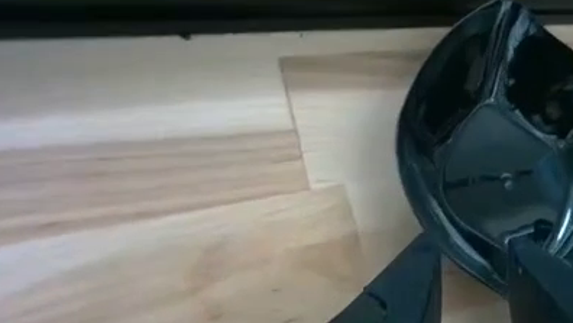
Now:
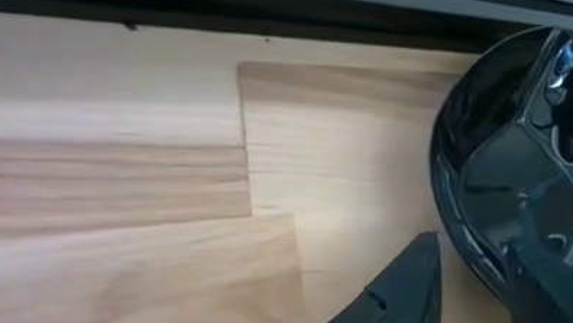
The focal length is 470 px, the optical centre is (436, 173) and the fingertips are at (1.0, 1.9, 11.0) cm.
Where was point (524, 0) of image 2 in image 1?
out of view
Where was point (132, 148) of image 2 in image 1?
[204, 140]
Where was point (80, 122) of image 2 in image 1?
[159, 122]
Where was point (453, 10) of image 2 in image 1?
out of view
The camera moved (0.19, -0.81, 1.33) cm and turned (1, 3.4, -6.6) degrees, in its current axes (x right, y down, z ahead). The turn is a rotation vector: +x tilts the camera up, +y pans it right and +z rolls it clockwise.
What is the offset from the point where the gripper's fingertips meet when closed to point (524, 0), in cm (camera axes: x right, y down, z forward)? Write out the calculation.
Same point in image 1: out of view, so can't triangulate
Depth ≈ 16.1 cm
Right of the camera = (x - centre x) × depth / focal length = (524 - 436) × 16.1 / 470 = 3.0 cm
Down from the camera = (y - centre y) × depth / focal length = (0 - 173) × 16.1 / 470 = -5.9 cm
Offset = (right, down, depth) - fingertips = (3.0, -5.9, 16.1) - (1.0, 1.9, 11.0) = (2.0, -7.8, 5.1) cm
Between the fingers? no
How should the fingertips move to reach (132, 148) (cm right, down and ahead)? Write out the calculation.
Same point in image 1: (204, 140)
Lens distortion: small
With the camera's turn undone = (204, 140) rotated by (-1, -3.4, 6.6) degrees = (174, 118)
Parallax in x = 174 - 132 = 42 px
Pixels from centre = 174 - 436 = -262 px
Depth = (focal length × move right - pixels from centre × move ahead) / parallax = (470 × 0.19 - (-262) × 1.33) / 42 = (89.3 - (-348.46)) / 42 = 437.76 / 42 = 10.4 cm
Right of the camera = (x - centre x) × depth / focal length = (132 - 436) × 10.4 / 470 = -6.7 cm
Down from the camera = (y - centre y) × depth / focal length = (148 - 173) × 10.4 / 470 = -0.6 cm
Offset = (right, down, depth) - fingertips = (-6.7, -0.6, 10.4) - (1.0, 1.9, 11.0) = (-7.7, -2.5, -0.6) cm
Between the fingers? no
